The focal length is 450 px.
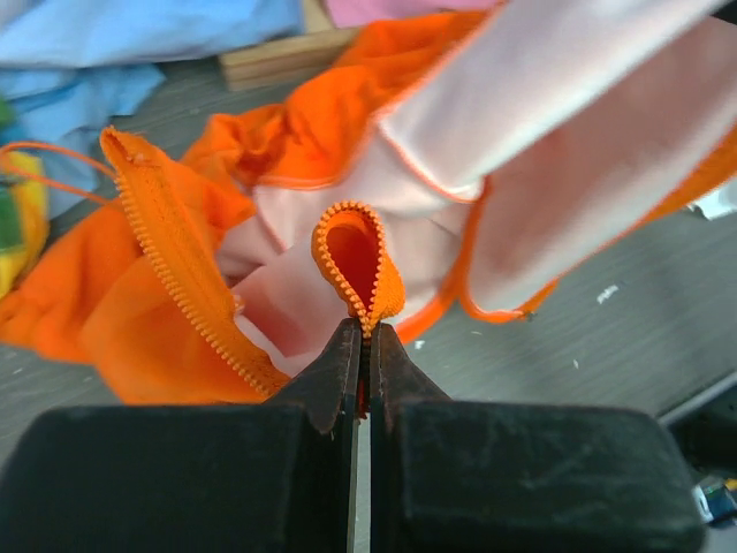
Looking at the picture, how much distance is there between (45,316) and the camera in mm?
365

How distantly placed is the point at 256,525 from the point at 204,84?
48.9 centimetres

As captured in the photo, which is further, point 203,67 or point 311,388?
point 203,67

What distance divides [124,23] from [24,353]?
0.942 feet

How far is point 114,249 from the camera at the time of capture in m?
0.389

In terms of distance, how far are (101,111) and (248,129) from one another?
132 mm

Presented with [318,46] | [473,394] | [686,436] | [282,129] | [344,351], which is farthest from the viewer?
[686,436]

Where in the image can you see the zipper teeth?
[167,279]

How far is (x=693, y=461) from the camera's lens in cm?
50.6

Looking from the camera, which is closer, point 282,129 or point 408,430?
point 408,430

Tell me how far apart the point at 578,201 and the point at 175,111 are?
0.373 m

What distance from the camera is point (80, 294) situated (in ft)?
1.235

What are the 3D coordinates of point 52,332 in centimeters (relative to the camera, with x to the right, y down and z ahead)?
(-25.7, 4.4, 36.1)

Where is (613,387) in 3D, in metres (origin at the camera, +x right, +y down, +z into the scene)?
(0.278, 0.124, 0.509)

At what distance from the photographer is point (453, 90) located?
0.798 feet

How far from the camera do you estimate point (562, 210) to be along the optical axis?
11.19 inches

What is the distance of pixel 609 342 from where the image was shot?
514mm

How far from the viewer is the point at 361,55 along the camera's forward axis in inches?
16.09
